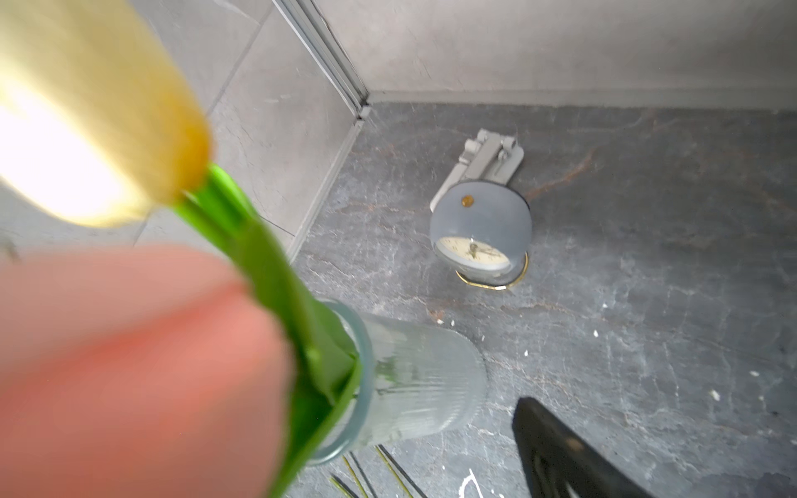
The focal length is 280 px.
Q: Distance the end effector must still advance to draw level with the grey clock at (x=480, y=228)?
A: Roughly 13.8 cm.
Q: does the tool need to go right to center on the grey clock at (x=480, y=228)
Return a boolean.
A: True
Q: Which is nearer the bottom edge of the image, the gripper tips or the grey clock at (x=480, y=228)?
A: The gripper tips.
